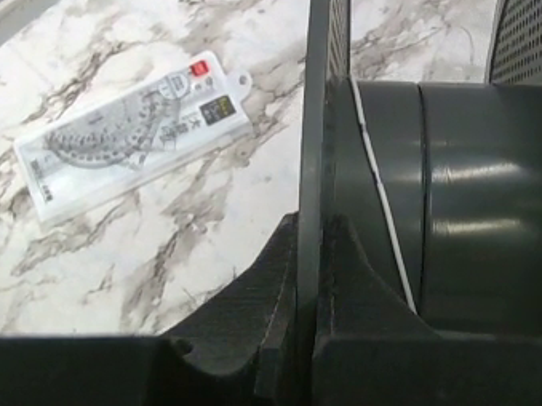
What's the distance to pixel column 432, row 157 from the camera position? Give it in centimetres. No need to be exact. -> ~16 centimetres
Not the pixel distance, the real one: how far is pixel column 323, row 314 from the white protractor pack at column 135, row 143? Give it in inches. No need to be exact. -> ~17 inches
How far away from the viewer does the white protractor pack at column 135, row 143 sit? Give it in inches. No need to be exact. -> ~20 inches
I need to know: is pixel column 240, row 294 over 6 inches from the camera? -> no
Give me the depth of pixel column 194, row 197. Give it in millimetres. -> ~495 millimetres
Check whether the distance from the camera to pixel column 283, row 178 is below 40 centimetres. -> no
